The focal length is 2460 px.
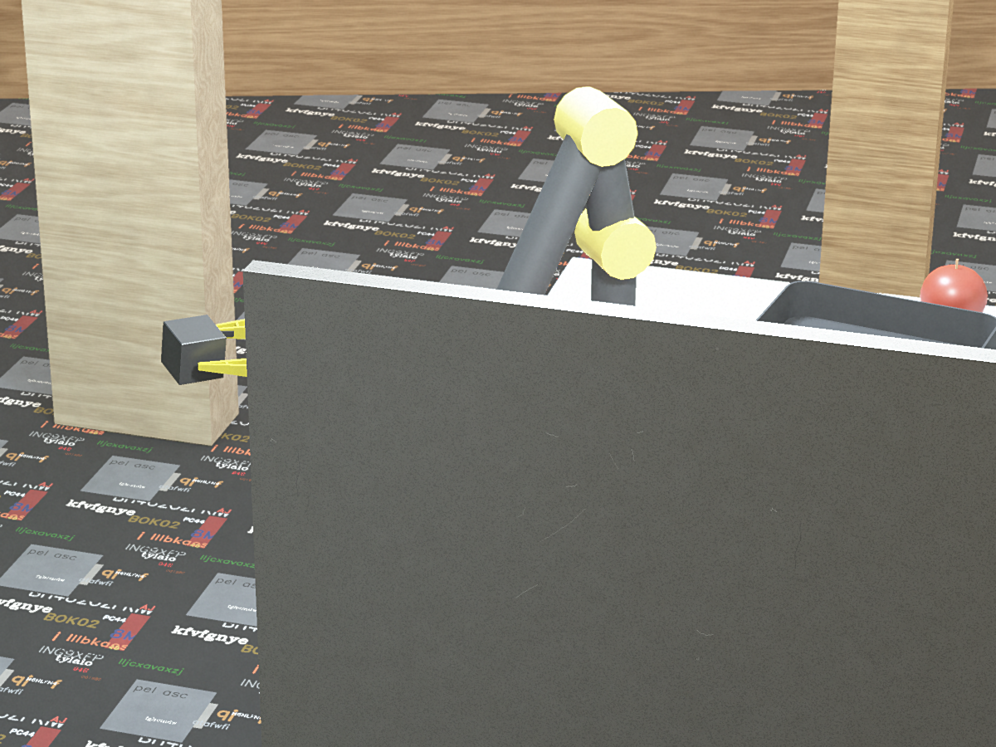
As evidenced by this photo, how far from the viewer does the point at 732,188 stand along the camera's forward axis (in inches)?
201.28

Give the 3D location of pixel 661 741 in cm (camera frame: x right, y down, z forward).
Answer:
(11.8, 26.6, 178.1)

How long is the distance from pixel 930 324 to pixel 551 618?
84.0 cm

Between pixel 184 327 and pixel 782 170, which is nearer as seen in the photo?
pixel 184 327

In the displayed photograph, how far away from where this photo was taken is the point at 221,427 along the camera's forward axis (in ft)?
13.372

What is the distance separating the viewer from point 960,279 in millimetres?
2479

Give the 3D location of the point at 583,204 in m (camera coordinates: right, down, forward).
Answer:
(0.078, -0.155, 2.266)

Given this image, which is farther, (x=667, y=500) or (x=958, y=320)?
(x=958, y=320)

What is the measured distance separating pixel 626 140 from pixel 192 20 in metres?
1.619

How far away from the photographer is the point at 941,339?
2.470 metres

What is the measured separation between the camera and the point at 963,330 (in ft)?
8.059

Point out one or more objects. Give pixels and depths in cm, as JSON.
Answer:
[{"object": "block", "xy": [192, 348], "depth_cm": 217.9}]

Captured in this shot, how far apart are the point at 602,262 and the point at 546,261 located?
6.6cm

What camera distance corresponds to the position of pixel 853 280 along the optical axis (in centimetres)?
378.9

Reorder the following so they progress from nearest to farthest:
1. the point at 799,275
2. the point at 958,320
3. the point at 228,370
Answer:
the point at 228,370 < the point at 958,320 < the point at 799,275

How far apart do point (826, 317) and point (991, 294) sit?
86.68 inches

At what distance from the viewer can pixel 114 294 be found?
156.35 inches

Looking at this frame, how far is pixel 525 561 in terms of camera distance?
174.9 cm
